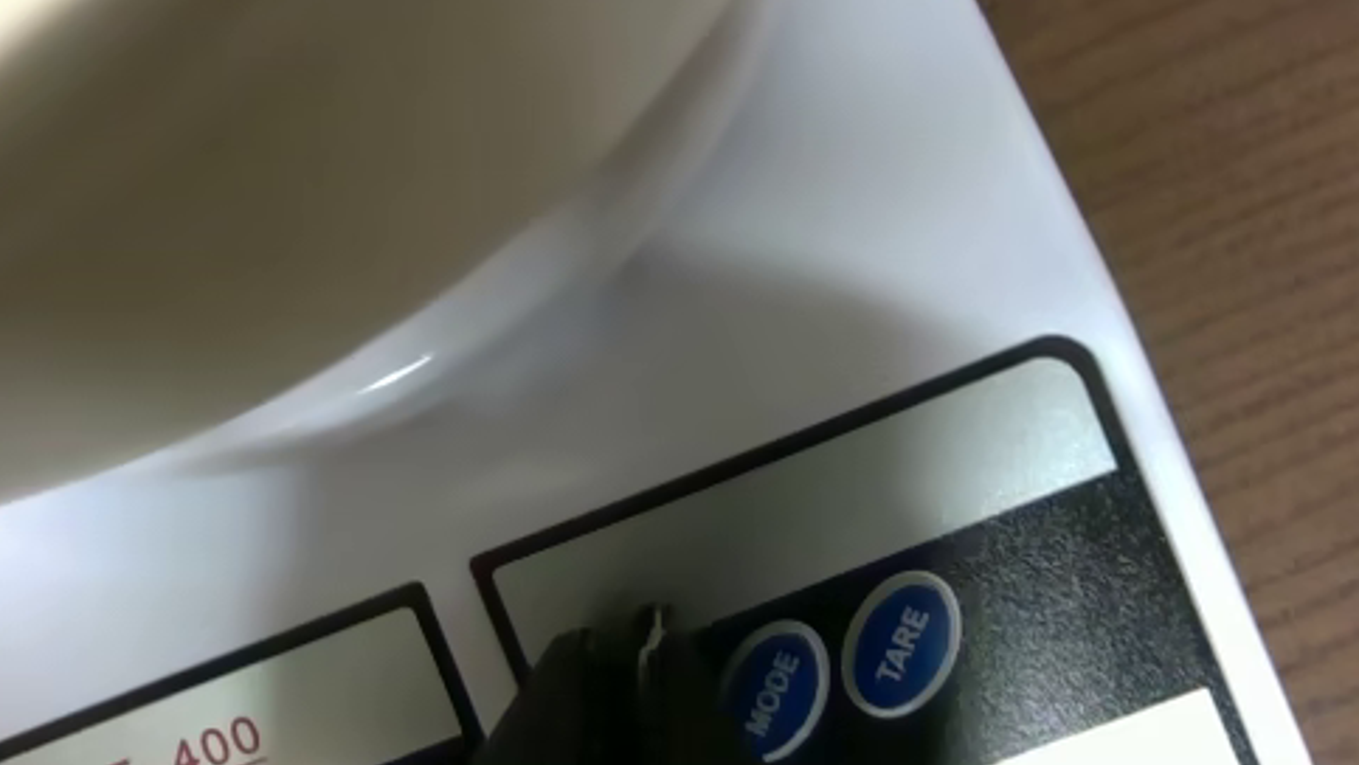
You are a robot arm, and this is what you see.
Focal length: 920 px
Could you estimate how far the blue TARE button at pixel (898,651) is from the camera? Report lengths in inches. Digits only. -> 3.6
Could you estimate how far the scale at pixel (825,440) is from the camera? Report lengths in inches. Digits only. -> 3.7
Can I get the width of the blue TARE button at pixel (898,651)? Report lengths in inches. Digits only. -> 0.4
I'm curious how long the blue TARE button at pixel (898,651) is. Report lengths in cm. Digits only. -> 1.5
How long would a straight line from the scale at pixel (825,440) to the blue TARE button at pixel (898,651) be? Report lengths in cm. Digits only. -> 2.3
